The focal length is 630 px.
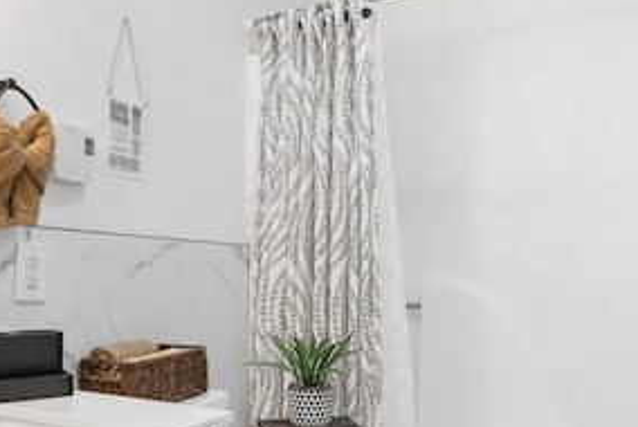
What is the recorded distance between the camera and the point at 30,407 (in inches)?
43.3

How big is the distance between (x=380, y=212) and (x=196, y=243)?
59cm

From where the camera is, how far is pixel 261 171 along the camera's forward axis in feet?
7.08

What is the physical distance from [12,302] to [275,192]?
100 cm

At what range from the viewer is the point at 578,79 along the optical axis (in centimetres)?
265

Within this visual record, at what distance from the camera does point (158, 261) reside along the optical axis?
1.76m

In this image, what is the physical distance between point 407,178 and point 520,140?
0.46m

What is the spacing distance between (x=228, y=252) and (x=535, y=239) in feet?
4.12

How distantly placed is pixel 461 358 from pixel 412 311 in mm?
280

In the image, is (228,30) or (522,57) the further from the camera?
(522,57)

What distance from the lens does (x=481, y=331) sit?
2.61 m

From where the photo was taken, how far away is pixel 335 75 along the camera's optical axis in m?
2.09

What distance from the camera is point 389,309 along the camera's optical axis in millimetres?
2004

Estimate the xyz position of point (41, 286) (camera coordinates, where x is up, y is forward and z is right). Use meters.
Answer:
(-0.17, 1.36, -0.63)

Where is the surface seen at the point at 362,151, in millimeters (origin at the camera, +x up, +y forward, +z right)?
(183, 2030, 124)

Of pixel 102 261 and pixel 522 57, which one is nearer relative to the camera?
pixel 102 261

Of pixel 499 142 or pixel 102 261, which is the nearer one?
pixel 102 261

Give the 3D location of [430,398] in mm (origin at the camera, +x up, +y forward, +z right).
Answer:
(-760, 2583, 439)

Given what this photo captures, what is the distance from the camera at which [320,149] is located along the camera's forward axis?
82.3 inches

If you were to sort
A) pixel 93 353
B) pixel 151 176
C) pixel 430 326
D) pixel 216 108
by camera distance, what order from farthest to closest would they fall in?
1. pixel 430 326
2. pixel 216 108
3. pixel 151 176
4. pixel 93 353

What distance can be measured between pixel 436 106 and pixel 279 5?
782mm

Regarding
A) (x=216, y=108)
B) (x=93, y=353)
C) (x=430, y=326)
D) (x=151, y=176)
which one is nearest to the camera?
(x=93, y=353)

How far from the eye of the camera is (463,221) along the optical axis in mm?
2719
